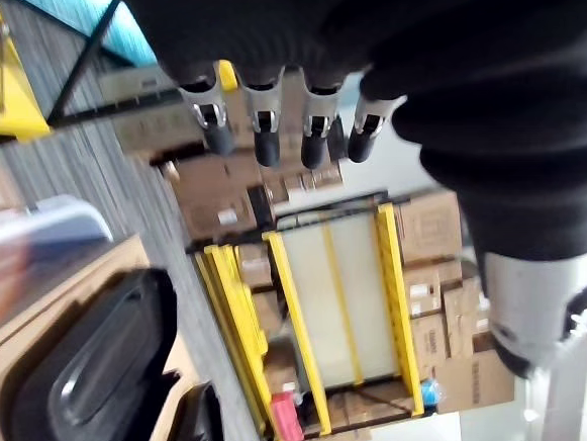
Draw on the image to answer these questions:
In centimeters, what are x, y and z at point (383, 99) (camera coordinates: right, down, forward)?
(2.4, -3.2, 8.8)

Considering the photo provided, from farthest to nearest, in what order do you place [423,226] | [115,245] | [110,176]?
[423,226] → [110,176] → [115,245]

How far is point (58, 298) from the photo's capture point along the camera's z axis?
291mm

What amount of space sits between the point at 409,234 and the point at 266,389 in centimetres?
136.7

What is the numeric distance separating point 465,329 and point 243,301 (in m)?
1.47

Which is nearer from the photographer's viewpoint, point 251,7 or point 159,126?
point 251,7

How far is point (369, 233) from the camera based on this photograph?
2.17 meters

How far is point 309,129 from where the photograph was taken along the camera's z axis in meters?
0.21

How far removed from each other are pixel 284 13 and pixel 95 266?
14.64 inches

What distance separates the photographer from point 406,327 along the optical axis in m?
2.02

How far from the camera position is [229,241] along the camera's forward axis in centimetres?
177.5

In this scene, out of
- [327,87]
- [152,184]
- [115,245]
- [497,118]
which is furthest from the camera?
[152,184]

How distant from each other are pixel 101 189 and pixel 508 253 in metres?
1.34

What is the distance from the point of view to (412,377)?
212.0cm

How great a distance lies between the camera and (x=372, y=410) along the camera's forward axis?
2342mm

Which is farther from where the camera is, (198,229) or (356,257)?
(356,257)

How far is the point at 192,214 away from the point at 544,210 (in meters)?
1.81

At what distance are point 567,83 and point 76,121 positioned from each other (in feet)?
2.93

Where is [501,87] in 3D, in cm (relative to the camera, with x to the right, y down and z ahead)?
(4.5, -2.9, 7.2)

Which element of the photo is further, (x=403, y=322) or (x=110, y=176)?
(x=403, y=322)

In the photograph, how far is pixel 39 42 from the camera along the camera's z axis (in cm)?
110.3

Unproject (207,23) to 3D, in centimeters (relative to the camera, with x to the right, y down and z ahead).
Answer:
(-2.1, -4.8, 8.2)

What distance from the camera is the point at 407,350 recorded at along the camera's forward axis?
2.09 meters
